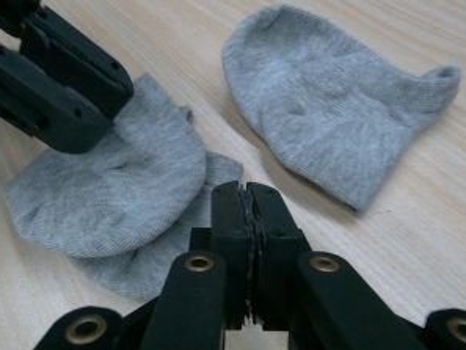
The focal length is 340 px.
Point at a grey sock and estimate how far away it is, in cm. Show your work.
Pixel: (336, 109)
Opposite edges: (235, 31), (410, 142)
Size in pixels = √((410 − 235)² + (142 − 31)²) = 207 px
Physical size ≈ 9.1 cm
Distance from the camera = focal length × physical size / size in pixels = 340 × 9.1 / 207 = 14.9 cm
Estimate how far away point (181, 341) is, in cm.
4.6
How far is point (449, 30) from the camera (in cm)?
18.5
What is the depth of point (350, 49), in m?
0.165
